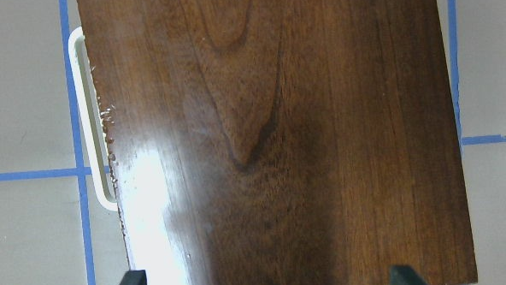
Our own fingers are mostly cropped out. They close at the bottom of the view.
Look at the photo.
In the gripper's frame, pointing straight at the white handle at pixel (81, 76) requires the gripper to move up.
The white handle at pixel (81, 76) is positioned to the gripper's left.
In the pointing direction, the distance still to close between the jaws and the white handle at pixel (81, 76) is 21.7 centimetres.
